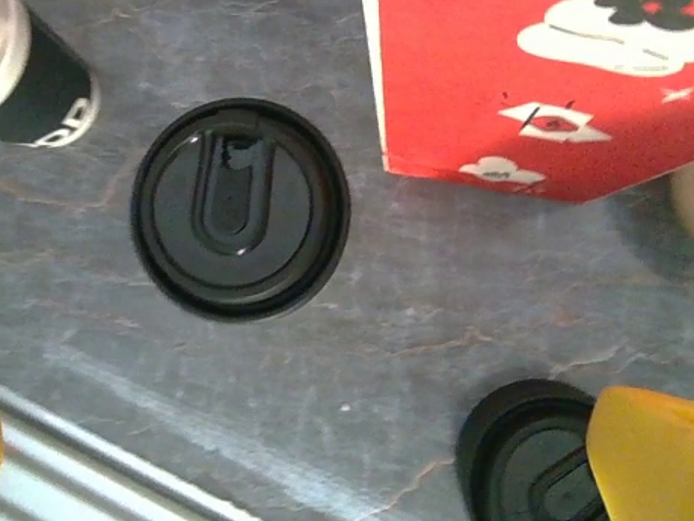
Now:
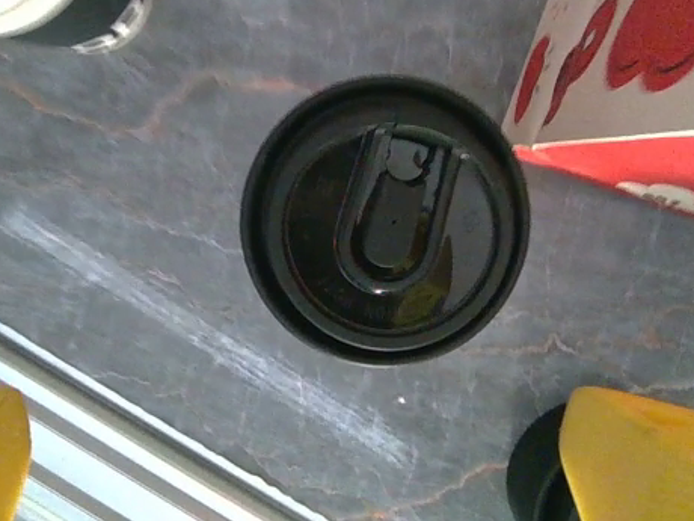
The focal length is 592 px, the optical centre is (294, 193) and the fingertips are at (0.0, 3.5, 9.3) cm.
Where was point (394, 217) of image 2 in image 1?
[229, 194]
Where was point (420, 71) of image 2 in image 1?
[315, 120]
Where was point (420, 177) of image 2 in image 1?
[250, 164]
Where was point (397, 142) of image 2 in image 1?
[230, 142]
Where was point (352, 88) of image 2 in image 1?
[199, 112]
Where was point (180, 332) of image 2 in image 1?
[144, 373]
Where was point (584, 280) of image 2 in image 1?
[487, 271]
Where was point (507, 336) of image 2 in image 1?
[430, 333]
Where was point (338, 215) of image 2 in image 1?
[192, 201]
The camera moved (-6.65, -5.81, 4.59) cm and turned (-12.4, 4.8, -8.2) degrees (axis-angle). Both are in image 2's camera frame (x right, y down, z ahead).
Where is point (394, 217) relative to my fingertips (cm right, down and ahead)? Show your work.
In image 1: (229, 194)
Lens distortion: small
With the camera's turn undone = (229, 194) rotated by (12.4, -4.8, 8.2) degrees = (186, 50)
Disparity in x = 186 - 394 = -208 px
Pixels from centre = 186 - 294 = -108 px
Depth = (focal length * move right - pixels from centre * move ahead) / disparity = (592 * (-6.65) - (-108) * 4.59) / (-208) = (-3936.8 - (-495.72)) / (-208) = -3441.08 / (-208) = 16.5 cm
Right of the camera = (x - centre x) * depth / focal length = (394 - 294) * 16.5 / 592 = 2.8 cm
Down from the camera = (y - centre y) * depth / focal length = (217 - 193) * 16.5 / 592 = 0.7 cm
From the fingertips = (right, down, depth) - fingertips = (2.8, 0.7, 16.5) - (0.0, 3.5, 9.3) = (2.8, -2.8, 7.2) cm
Between the fingers? no
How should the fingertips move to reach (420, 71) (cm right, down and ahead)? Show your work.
In image 1: (315, 120)
Lens distortion: small
With the camera's turn undone = (315, 120) rotated by (12.4, -4.8, 8.2) degrees = (285, -15)
Disparity in x = 285 - 420 = -135 px
Pixels from centre = 285 - 294 = -9 px
Depth = (focal length * move right - pixels from centre * move ahead) / disparity = (592 * (-6.65) - (-9) * 4.59) / (-135) = (-3936.8 - (-41.31)) / (-135) = -3895.49 / (-135) = 28.9 cm
Right of the camera = (x - centre x) * depth / focal length = (420 - 294) * 28.9 / 592 = 6.2 cm
Down from the camera = (y - centre y) * depth / focal length = (71 - 193) * 28.9 / 592 = -6.0 cm
From the fingertips = (right, down, depth) - fingertips = (6.2, -6.0, 28.9) - (0.0, 3.5, 9.3) = (6.2, -9.5, 19.6) cm
Between the fingers? no
